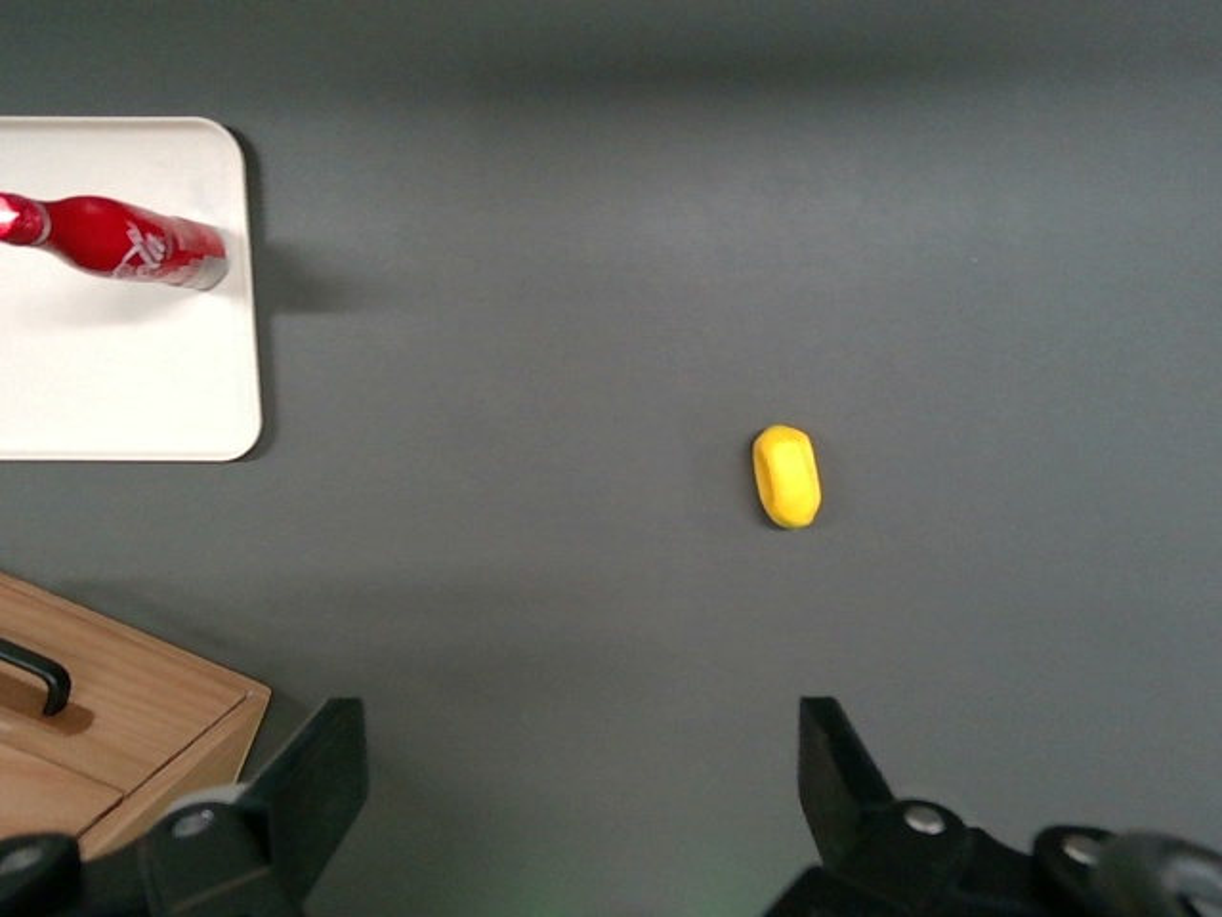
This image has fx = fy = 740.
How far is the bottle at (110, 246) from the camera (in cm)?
47.4
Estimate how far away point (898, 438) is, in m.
0.600
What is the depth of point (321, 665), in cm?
63.3
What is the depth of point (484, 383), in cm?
59.6
